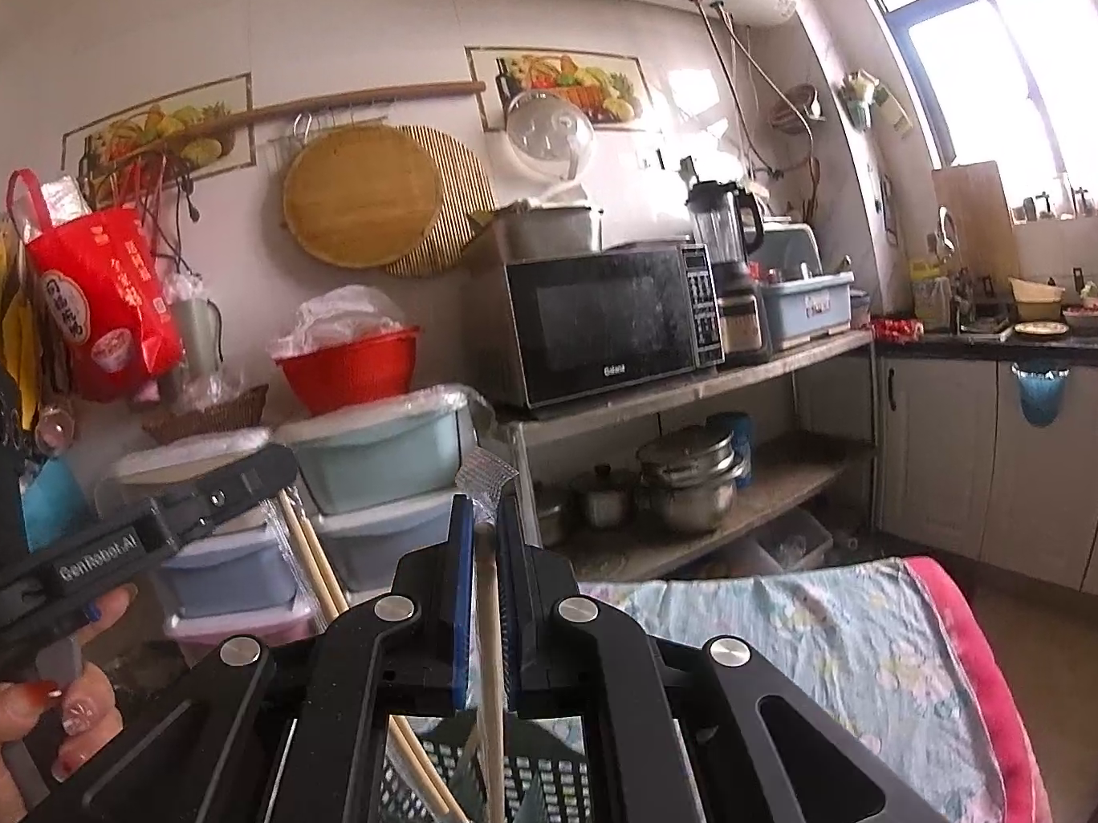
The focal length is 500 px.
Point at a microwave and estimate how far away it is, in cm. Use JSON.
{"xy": [560, 329], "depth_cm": 86.9}
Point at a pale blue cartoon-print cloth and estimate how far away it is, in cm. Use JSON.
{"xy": [855, 636], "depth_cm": 37.8}
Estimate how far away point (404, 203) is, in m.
1.090
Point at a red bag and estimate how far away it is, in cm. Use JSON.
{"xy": [96, 270], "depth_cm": 73.2}
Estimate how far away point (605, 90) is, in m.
1.263
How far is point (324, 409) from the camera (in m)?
0.854
